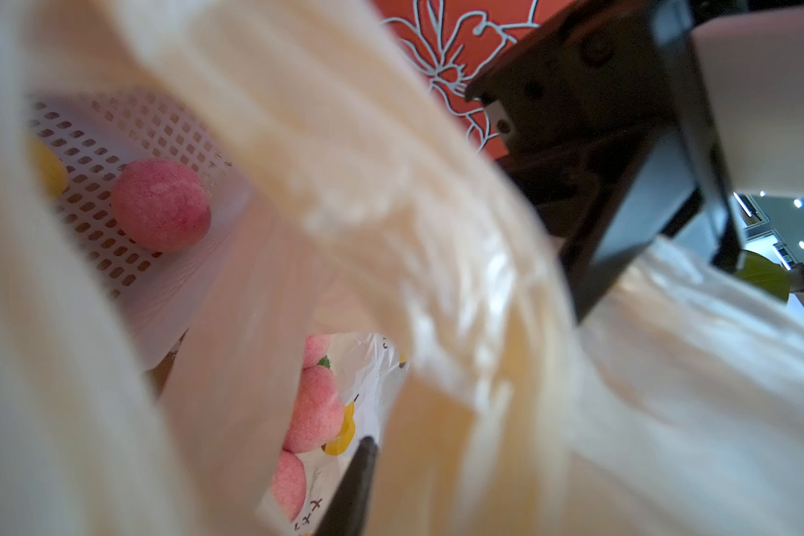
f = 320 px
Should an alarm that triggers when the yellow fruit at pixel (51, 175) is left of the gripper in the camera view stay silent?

No.

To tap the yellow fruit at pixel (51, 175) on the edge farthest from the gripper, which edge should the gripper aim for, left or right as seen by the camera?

Left.

